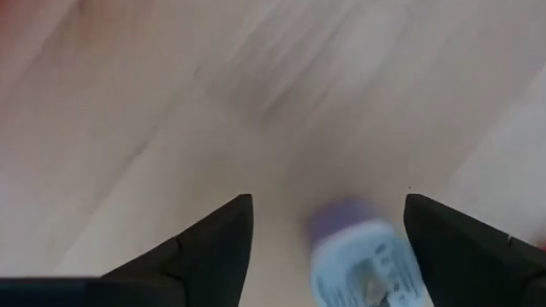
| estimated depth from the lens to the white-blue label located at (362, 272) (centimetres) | 12.0 |
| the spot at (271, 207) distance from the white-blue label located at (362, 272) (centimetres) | 4.0 |
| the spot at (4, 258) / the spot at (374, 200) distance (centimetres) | 13.2 |
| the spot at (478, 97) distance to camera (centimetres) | 11.3 |
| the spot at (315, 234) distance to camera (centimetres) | 12.2 |
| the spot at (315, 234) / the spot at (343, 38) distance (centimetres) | 6.9 |
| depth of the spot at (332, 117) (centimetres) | 11.6 |
